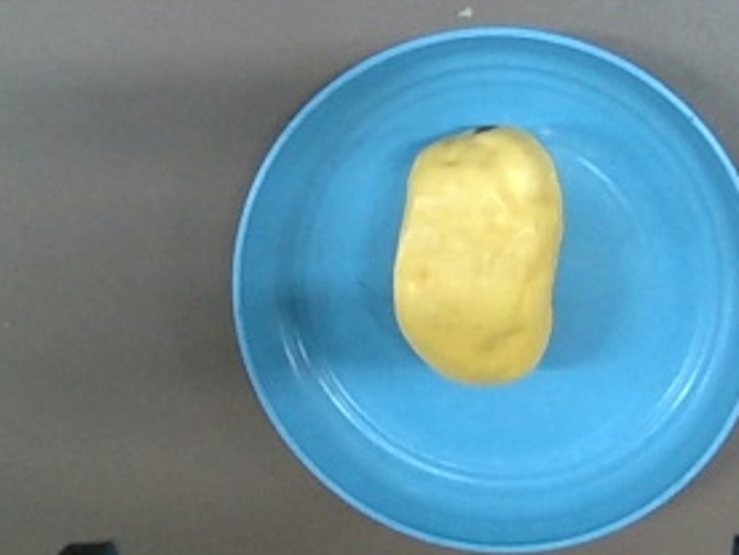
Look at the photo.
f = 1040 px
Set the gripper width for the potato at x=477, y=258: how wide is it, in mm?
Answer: 56 mm
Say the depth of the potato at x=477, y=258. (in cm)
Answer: 34.7 cm from the camera.
